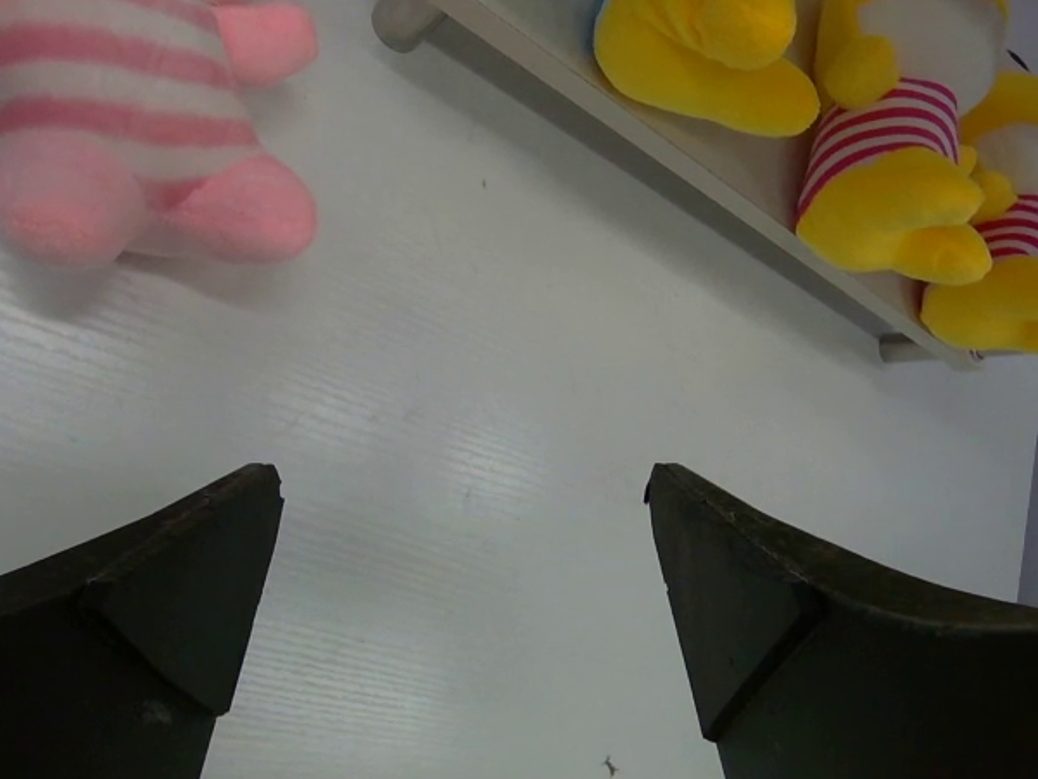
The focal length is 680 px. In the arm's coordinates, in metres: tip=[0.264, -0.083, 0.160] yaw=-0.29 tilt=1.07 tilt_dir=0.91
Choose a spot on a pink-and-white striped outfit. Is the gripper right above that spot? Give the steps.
Pink-and-white striped outfit: at (917, 113)
Spot straight below the gripper: (272, 466)
Error right in the image ≈ 0.265 m
Error up in the image ≈ 0.165 m
Image right, in the arm's axes = (cos(yaw), sin(yaw)) = (cos(-0.29), sin(-0.29)) = (0.958, -0.286)
Image up, in the arm's axes = (-sin(yaw), cos(yaw)) = (0.286, 0.958)
Move = error right × image right + error up × image up = 0.265 × (0.958, -0.286) + 0.165 × (0.286, 0.958) = (0.301, 0.082) m
New position = tip + move = (0.264, -0.083) + (0.301, 0.082) = (0.565, -0.001) m
Length of the move = √(0.301² + 0.082²) = 0.312 m
Lined up (within 0.02 m)? 0.312 ≥ 0.02, so no
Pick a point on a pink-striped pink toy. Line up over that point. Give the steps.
Pink-striped pink toy: at (118, 144)
Spot straight below the gripper: (272, 466)
Error right in the image ≈ -0.063 m
Error up in the image ≈ 0.094 m
Image right, in the arm's axes = (cos(yaw), sin(yaw)) = (cos(-0.29), sin(-0.29)) = (0.958, -0.286)
Image up, in the arm's axes = (-sin(yaw), cos(yaw)) = (0.286, 0.958)
Move = error right × image right + error up × image up = -0.063 × (0.958, -0.286) + 0.094 × (0.286, 0.958) = (-0.033, 0.108) m
New position = tip + move = (0.264, -0.083) + (-0.033, 0.108) = (0.231, 0.025) m
Length of the move = √((-0.033)² + 0.108²) = 0.113 m
Lined up before moving (within 0.02 m)? 0.113 ≥ 0.02, so no
